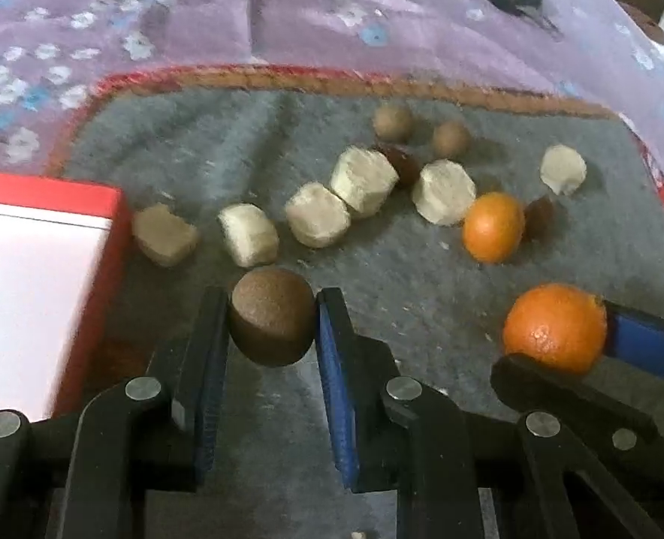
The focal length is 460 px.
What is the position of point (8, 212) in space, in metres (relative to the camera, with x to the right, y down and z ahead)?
(-0.158, -0.023, 0.186)

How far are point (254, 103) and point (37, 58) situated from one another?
179 mm

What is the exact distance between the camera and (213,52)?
278mm

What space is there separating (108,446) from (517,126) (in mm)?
288

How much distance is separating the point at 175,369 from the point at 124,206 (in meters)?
0.11

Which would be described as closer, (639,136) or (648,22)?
(639,136)

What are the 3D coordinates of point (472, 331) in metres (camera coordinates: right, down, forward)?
(0.063, 0.029, 0.202)

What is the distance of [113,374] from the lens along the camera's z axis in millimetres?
161

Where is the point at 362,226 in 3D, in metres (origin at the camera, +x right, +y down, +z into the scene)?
(0.015, -0.020, 0.221)

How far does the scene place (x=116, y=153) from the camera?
0.22m

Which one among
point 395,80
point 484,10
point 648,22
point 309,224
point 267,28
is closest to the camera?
point 309,224

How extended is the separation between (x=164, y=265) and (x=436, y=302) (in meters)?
0.12

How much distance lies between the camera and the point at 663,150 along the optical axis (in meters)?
0.30

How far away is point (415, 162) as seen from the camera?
9.18 inches

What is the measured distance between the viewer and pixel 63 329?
0.540ft

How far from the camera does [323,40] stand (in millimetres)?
299

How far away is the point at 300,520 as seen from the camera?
15.1 cm

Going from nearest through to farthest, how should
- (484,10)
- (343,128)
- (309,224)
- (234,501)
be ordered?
(234,501) → (309,224) → (343,128) → (484,10)

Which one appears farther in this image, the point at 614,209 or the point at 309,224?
the point at 614,209

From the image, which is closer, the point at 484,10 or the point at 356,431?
the point at 356,431

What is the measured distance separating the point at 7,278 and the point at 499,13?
0.45 metres

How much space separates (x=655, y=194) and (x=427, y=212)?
0.19 meters

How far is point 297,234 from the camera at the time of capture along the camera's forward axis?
0.20m
